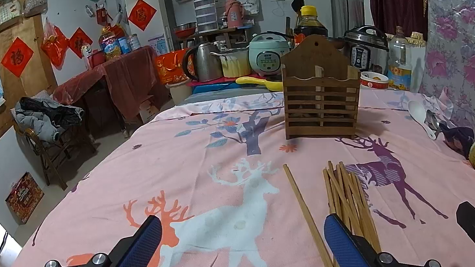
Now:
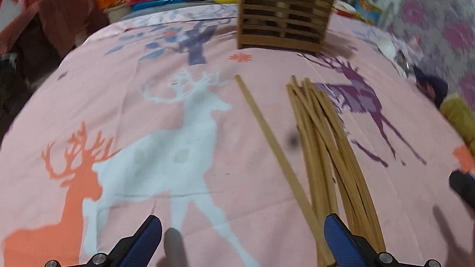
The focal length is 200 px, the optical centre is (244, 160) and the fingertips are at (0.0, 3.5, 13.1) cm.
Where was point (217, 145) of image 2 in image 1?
[266, 219]
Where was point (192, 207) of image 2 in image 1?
[244, 259]
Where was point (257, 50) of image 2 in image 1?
[302, 140]
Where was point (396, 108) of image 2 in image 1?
[420, 173]
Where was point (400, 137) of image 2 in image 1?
[421, 199]
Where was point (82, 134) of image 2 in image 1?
[162, 200]
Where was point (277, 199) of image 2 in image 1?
[306, 256]
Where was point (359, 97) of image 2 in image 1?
[385, 171]
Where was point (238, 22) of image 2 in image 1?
[285, 116]
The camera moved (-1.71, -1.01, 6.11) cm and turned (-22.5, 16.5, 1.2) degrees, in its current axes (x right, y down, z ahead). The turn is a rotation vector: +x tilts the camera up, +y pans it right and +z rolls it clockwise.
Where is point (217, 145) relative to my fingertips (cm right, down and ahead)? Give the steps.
Same point in image 1: (266, 219)
Lens distortion: small
Corrected for the turn = (266, 219) rotated by (22.5, -16.5, -1.2) degrees = (208, 139)
Shift in x = 208 - 217 = -9 px, too small to triangulate
Depth ~ 16.1 cm
Right of the camera = (x - centre x) * depth / focal length = (217 - 244) * 16.1 / 200 = -2.2 cm
Down from the camera = (y - centre y) * depth / focal length = (145 - 160) * 16.1 / 200 = -1.2 cm
Offset = (right, down, depth) - fingertips = (-2.2, -1.2, 16.1) - (0.0, 3.5, 13.1) = (-2.2, -4.7, 3.0) cm
Between the fingers? no
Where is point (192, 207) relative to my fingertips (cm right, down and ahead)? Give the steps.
Same point in image 1: (244, 259)
Lens distortion: too large to triangulate
Depth ~ 12.9 cm
Right of the camera ~ -3.5 cm
Down from the camera ~ 3.2 cm
Offset = (right, down, depth) - fingertips = (-3.5, 3.2, 12.9) - (0.0, 3.5, 13.1) = (-3.5, -0.3, -0.2) cm
Between the fingers? maybe
